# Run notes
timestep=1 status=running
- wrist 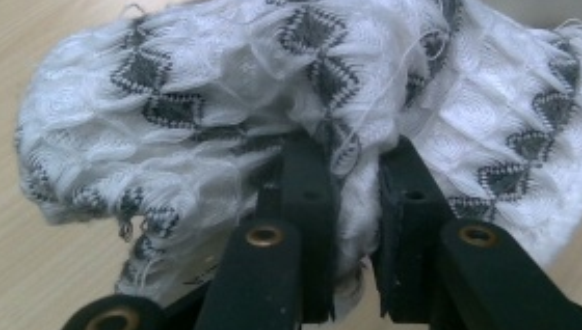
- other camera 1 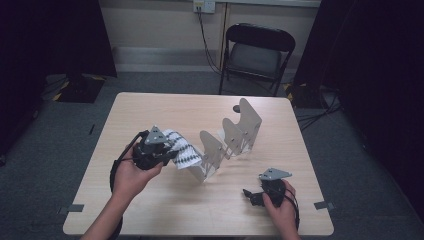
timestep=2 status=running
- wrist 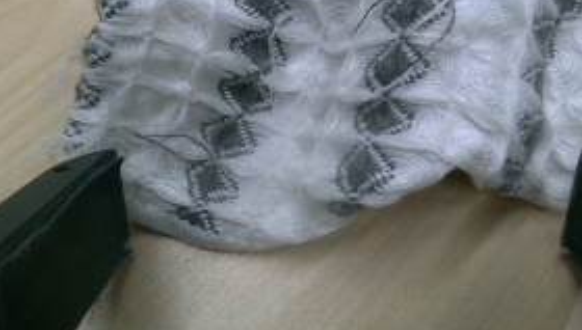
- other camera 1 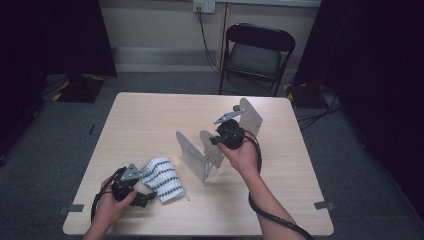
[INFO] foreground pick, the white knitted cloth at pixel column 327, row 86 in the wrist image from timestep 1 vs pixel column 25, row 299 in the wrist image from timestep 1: white knitted cloth at pixel column 327, row 86 in the wrist image from timestep 1
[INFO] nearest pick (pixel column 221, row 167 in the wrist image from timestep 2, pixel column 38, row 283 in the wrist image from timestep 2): pixel column 38, row 283 in the wrist image from timestep 2
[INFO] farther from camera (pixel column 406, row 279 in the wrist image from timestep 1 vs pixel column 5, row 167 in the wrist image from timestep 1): pixel column 5, row 167 in the wrist image from timestep 1
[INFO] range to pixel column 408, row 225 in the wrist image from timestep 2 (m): 0.102
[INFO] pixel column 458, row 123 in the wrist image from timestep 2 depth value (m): 0.080
